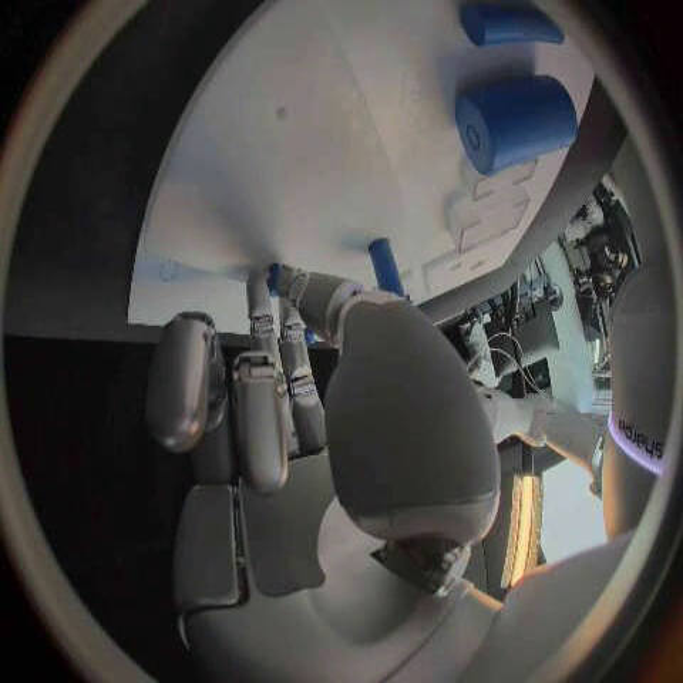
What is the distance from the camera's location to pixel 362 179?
0.294ft

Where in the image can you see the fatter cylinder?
[515,123]

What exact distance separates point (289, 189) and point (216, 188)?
36mm

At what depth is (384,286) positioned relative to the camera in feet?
0.39

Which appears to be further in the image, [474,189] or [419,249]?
[419,249]

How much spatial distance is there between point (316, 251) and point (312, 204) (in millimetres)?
39

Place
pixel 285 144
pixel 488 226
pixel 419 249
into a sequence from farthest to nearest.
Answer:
pixel 419 249, pixel 488 226, pixel 285 144

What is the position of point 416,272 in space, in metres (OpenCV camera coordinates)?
(0.094, -0.065, 0.209)

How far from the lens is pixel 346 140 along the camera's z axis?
6.8 cm

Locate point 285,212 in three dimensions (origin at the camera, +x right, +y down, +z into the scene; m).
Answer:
(-0.029, -0.058, 0.096)

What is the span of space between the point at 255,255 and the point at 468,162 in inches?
5.80

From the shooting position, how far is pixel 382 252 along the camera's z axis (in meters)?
0.12

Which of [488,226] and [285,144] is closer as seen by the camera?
[285,144]

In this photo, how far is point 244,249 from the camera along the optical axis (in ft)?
0.35

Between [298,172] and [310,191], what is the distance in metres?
0.01

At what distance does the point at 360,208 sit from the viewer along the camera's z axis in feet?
0.36

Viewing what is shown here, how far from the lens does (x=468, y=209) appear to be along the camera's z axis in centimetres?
10.8

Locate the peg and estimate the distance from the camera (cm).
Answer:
[387,265], 11.9 cm

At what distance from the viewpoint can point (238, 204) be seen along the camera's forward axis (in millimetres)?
80
